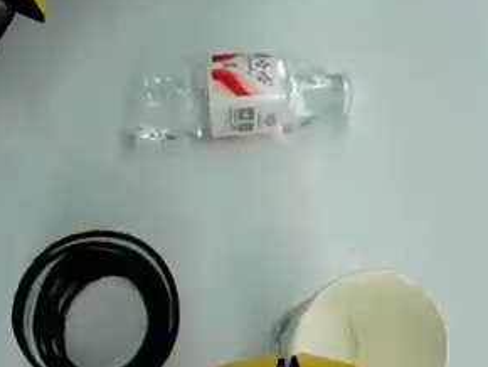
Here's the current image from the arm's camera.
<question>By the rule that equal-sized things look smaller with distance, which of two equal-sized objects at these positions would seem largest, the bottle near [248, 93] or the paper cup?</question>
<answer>the paper cup</answer>
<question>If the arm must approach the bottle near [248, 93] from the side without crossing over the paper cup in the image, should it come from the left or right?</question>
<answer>left</answer>
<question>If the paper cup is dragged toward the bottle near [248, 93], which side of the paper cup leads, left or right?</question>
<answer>left</answer>
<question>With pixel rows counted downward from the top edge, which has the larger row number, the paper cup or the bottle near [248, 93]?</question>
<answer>the paper cup</answer>
